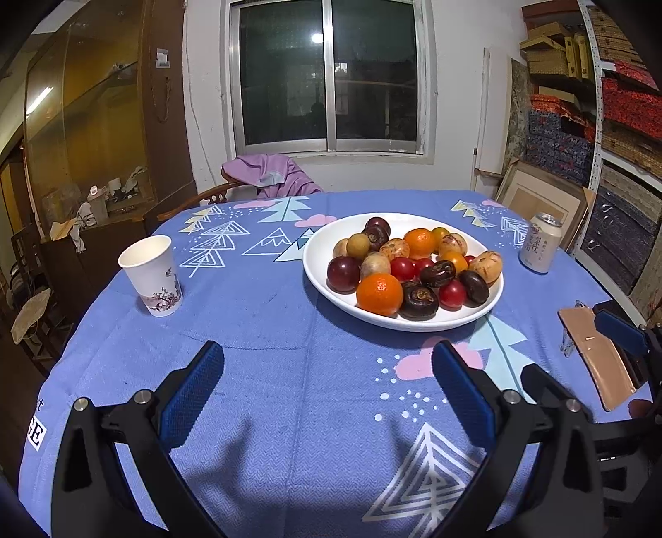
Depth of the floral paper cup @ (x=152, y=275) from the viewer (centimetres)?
23 centimetres
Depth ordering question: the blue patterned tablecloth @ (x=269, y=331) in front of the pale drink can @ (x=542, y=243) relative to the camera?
yep
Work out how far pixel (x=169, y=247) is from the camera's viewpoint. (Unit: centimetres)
25 centimetres
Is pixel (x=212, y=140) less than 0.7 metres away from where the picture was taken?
nope
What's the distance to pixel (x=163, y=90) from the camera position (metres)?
0.77 metres
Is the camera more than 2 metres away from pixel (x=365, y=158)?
nope
